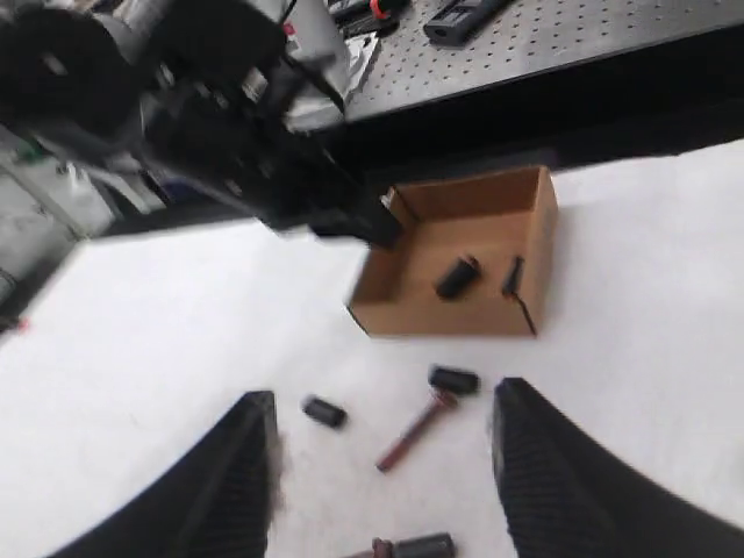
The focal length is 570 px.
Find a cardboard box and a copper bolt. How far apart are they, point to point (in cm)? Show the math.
Cardboard box: pixel (494, 217), depth: about 53.2 cm
Copper bolt: pixel (445, 401), depth: about 41.2 cm
Offset in the image plane: about 15.2 cm
Depth offset = 53.2 - 41.2 = 12.0 cm
Straight-line distance = sqrt(offset in the image plane^2 + depth offset^2) = sqrt(15.2^2 + 12.0^2) = 19.4 cm
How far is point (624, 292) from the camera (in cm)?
42.3
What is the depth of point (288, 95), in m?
0.359
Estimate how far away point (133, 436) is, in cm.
53.3
